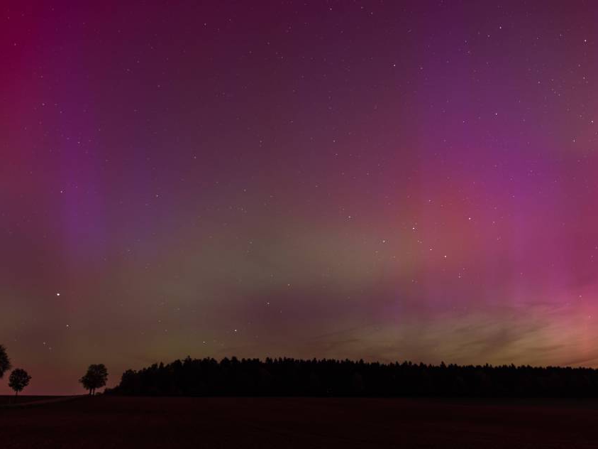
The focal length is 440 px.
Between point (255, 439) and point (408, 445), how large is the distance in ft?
40.4

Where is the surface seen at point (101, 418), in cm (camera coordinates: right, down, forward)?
(-2309, 2308, 5185)

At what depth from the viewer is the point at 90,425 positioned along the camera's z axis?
43001mm

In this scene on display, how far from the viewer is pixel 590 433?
48.8 m

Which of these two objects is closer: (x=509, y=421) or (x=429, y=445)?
(x=429, y=445)

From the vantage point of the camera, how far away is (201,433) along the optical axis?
38.6 m

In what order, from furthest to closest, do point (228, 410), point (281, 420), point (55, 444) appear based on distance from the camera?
point (228, 410) → point (281, 420) → point (55, 444)

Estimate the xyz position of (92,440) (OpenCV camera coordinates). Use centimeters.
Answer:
(-1544, 1644, 3312)

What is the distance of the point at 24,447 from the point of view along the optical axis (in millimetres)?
29561

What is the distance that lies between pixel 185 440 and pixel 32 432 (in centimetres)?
1362

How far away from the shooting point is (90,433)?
3717 cm

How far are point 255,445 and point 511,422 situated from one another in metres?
46.6

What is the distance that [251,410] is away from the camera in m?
68.3

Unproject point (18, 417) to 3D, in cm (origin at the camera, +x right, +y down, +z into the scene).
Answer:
(-3195, 2233, 5047)

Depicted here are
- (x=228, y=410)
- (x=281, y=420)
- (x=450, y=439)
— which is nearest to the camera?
(x=450, y=439)

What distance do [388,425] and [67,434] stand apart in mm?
34517

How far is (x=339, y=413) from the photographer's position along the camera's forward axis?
224 ft

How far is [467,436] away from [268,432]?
763 inches

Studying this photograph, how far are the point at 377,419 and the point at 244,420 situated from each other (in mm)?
19544

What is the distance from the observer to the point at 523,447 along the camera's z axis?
35.5m

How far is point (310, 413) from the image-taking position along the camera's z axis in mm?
67495

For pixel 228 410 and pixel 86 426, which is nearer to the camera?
pixel 86 426

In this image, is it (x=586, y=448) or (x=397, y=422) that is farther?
(x=397, y=422)
